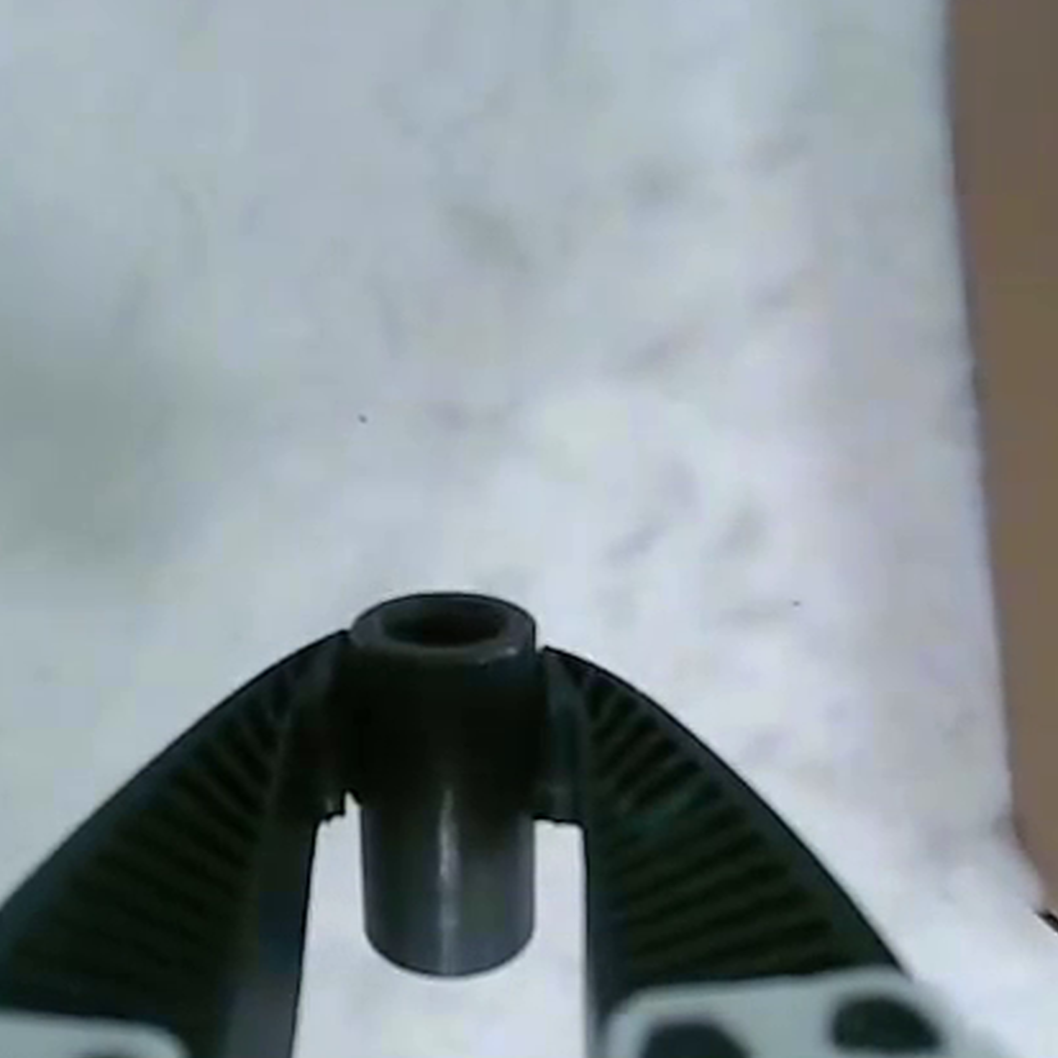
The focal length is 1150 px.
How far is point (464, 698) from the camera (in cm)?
11.8
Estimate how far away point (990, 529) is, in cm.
18.8
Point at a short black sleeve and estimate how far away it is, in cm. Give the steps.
Location: (447, 803)
Edges: (440, 595), (440, 977)
Apparent size = 977 - 595 = 382 px
Physical size: about 4.2 cm
Distance = focal length * physical size / apparent size = 1150 * 4.2 / 382 = 12.6 cm
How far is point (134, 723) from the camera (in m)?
0.17
